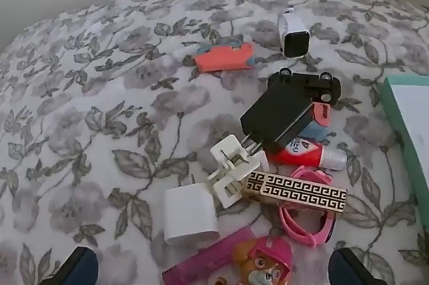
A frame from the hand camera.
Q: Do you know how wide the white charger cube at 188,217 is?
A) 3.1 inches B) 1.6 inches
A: B)
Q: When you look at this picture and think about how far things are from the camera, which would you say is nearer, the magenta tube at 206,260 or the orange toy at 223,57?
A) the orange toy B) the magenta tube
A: B)
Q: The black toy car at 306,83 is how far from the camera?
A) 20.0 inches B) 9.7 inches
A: B)
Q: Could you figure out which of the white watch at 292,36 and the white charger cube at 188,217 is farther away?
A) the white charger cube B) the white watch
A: B)
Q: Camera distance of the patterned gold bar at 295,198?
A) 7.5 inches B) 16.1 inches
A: A)
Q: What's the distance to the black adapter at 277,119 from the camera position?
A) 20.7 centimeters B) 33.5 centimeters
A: A)
